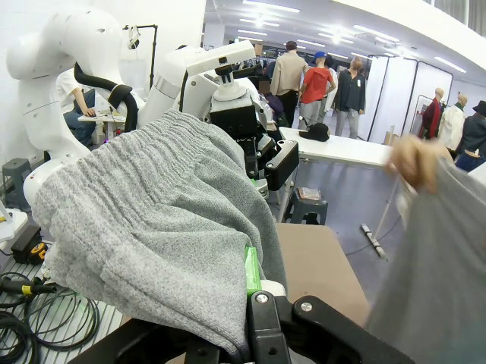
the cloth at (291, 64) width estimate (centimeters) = 40.6
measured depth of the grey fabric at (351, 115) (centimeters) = 417.6
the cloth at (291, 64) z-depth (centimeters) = 377.4
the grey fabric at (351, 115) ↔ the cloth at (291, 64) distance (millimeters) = 1310
